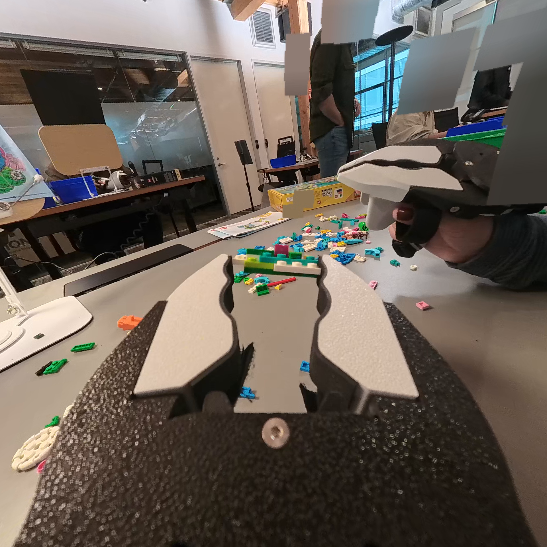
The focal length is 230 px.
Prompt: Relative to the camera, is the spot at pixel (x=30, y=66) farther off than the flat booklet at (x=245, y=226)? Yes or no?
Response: Yes.

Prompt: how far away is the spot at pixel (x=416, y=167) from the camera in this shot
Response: 7.8 inches.

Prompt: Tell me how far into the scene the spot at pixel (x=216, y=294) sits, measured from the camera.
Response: 3.7 inches.

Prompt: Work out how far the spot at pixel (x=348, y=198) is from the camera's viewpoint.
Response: 28.4 inches.

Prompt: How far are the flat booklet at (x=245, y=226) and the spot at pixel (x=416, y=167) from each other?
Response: 19.0 inches.

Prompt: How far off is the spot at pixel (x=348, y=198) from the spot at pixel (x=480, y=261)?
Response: 21.5 inches.

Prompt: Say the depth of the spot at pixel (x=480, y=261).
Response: 8.8 inches.

